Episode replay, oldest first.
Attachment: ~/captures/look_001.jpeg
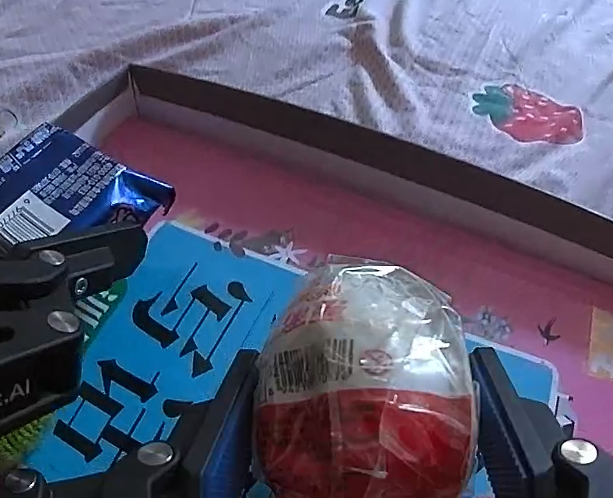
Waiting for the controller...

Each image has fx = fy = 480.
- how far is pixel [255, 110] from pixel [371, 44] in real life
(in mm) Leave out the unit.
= 116
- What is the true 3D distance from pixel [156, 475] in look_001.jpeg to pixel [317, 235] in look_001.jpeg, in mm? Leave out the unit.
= 132
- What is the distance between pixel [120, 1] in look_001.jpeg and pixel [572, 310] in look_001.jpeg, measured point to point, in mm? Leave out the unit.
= 357
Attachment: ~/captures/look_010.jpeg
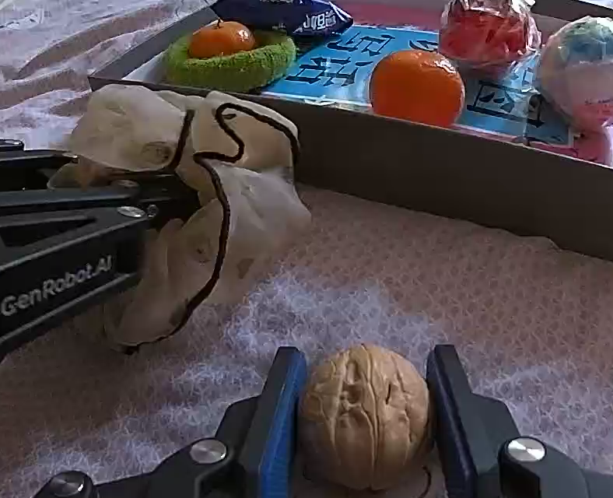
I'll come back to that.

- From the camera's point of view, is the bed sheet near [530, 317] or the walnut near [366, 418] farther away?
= bed sheet
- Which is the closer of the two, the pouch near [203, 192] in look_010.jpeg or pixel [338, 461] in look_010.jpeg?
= pixel [338, 461] in look_010.jpeg
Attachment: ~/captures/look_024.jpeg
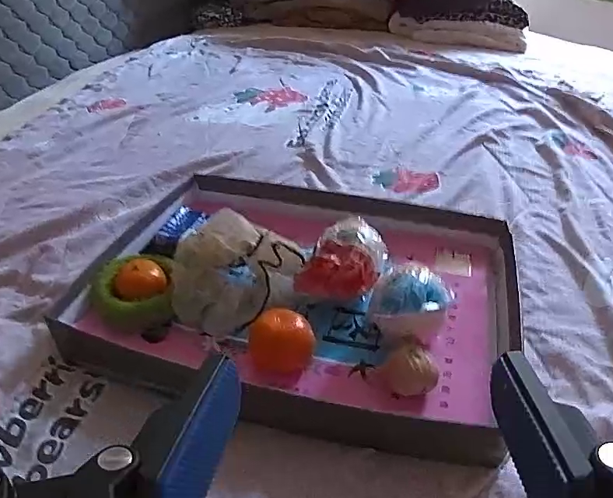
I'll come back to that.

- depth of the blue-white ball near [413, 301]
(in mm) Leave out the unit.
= 270
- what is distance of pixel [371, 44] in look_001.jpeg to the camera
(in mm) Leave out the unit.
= 281
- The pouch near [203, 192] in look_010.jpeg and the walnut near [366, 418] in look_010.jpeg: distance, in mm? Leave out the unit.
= 77
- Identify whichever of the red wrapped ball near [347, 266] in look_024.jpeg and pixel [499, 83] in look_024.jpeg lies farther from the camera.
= pixel [499, 83] in look_024.jpeg
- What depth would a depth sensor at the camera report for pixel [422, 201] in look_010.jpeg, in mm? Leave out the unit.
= 172
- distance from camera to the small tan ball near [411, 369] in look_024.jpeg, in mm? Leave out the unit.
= 260
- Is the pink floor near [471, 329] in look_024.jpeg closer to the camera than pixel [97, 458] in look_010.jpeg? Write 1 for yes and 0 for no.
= 0
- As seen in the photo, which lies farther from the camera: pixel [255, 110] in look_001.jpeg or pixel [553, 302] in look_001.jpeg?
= pixel [255, 110] in look_001.jpeg
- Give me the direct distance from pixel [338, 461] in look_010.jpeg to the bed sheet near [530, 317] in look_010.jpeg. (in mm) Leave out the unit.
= 77
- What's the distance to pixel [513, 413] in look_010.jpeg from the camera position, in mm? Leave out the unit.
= 114
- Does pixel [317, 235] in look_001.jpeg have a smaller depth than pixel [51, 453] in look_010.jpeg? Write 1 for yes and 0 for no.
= 0
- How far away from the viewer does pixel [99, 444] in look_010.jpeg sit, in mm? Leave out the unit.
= 123
